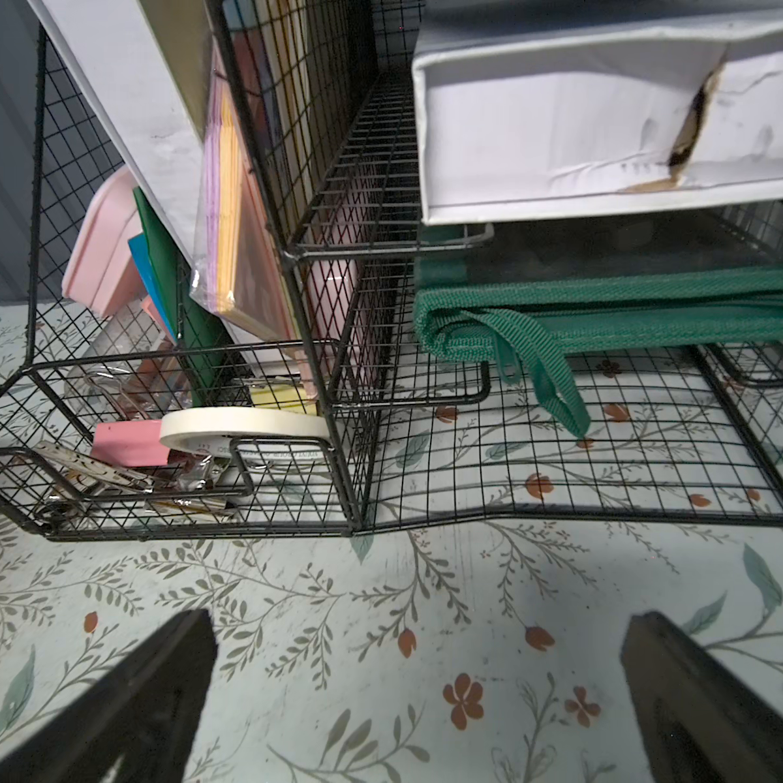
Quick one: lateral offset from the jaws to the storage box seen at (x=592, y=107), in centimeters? right: 4.7 cm
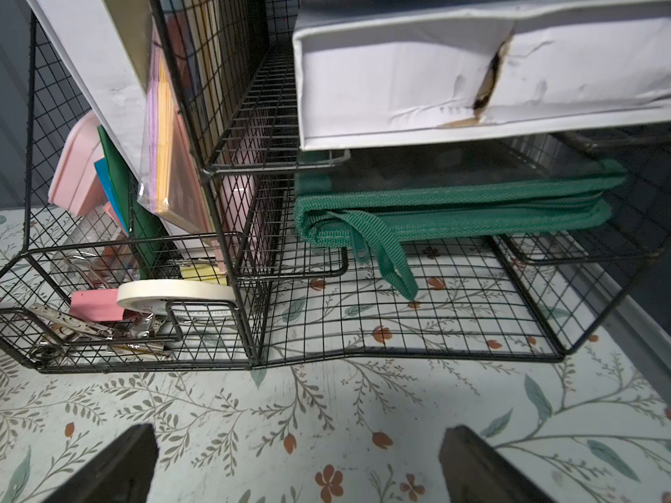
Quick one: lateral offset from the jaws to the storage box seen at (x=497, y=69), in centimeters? right: 7.8 cm
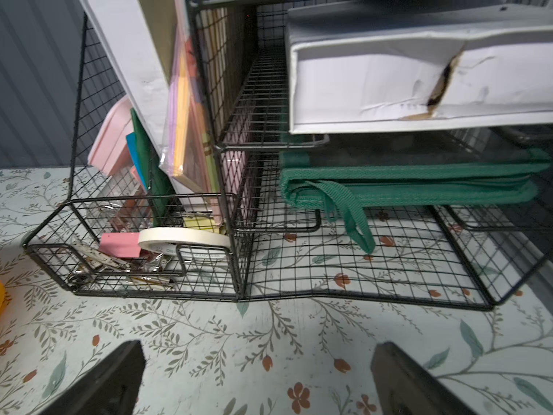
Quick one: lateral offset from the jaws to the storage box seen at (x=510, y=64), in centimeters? right: 11.9 cm
